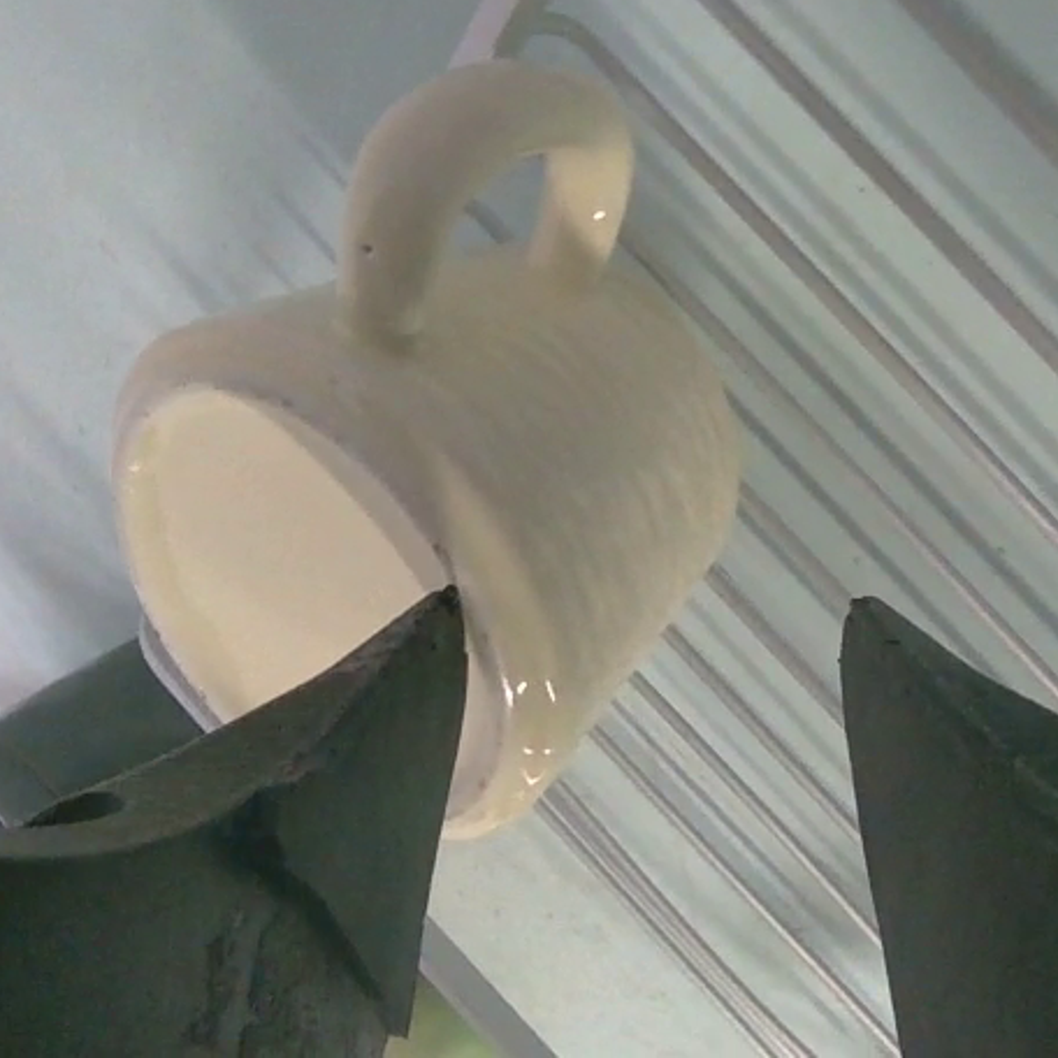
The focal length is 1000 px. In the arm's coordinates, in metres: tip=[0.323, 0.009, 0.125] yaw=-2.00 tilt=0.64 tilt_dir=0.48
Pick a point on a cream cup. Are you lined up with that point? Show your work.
Cream cup: pixel (555, 432)
Where the gripper would land if lowered vertically: (900, 368)
Gap right in the image ~ -0.029 m
Gap up in the image ~ 0.017 m, ignoring height (the point only appears below the landing spot because of the viewpoint)
Image right, in the arm's axes = (cos(yaw), sin(yaw)) = (cos(-2.00), sin(-2.00)) = (-0.416, -0.909)
Image up, in the arm's axes = (-sin(yaw), cos(yaw)) = (0.909, -0.416)
Move = gap right * image right + gap up * image up = -0.029 * (-0.416, -0.909) + 0.017 * (0.909, -0.416) = (0.028, 0.019) m
Target = tip + move = (0.323, 0.009) + (0.028, 0.019) = (0.351, 0.028) m
Length of the move = sqrt(0.028**2 + 0.019**2) = 0.034 m
Lined up (within 0.02 m)? 0.034 >= 0.02, so no
